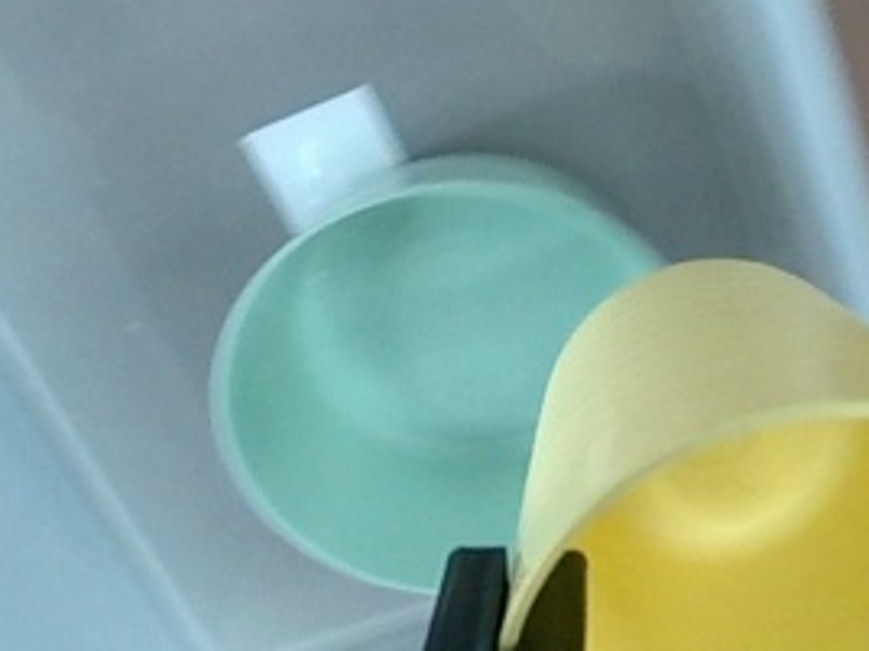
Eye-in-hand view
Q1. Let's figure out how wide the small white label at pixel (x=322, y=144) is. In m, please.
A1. ~0.026 m

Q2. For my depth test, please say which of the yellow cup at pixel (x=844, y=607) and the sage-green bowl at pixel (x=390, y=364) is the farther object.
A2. the sage-green bowl

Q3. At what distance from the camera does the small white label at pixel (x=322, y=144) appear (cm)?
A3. ~33.5 cm

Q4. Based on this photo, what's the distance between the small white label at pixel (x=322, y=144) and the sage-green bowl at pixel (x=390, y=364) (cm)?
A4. ~6.8 cm

